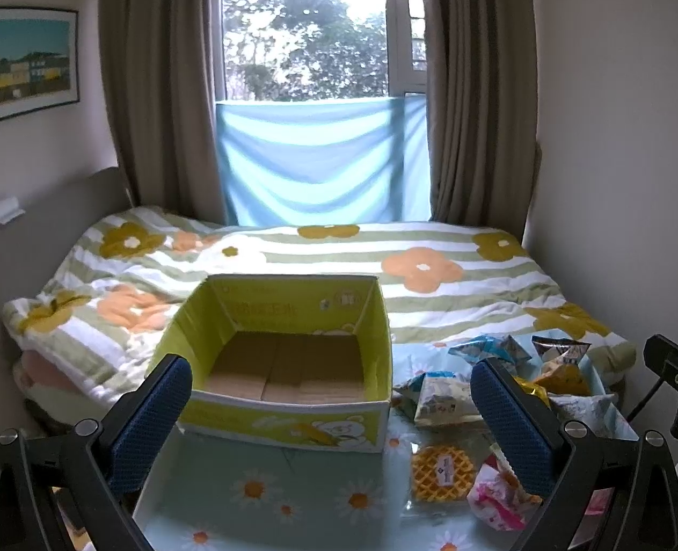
the depth at the empty yellow-green cardboard box at [278, 421]?
approximately 347 mm

the depth at the point at [260, 138]?
approximately 1558 mm

Figure out whether the daisy-print table at [278, 531] or the point at [467, 130] is nearer the camera.
the daisy-print table at [278, 531]

